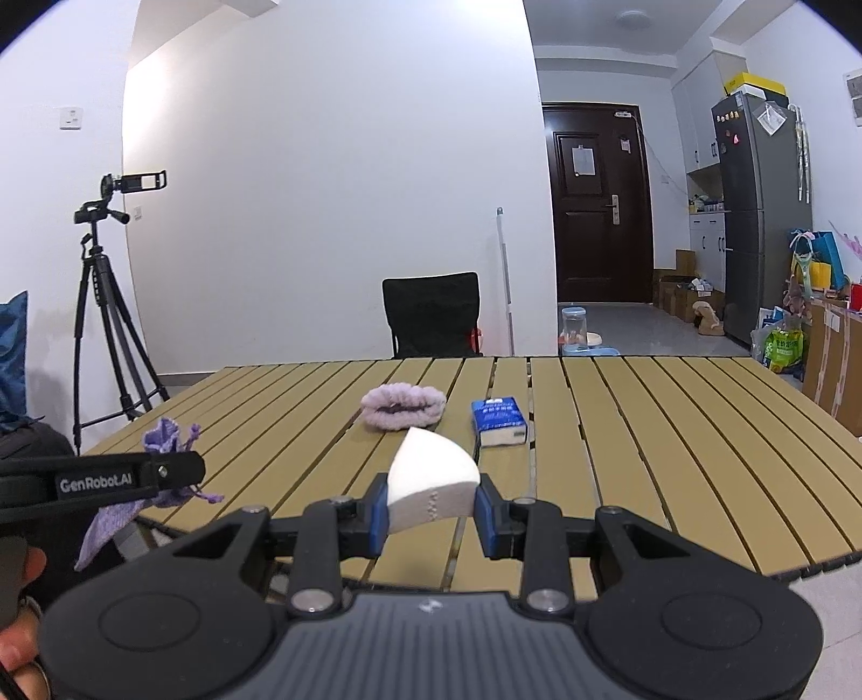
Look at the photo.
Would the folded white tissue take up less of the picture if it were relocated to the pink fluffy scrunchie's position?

yes

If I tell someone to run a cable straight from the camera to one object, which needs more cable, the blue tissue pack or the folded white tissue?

the blue tissue pack

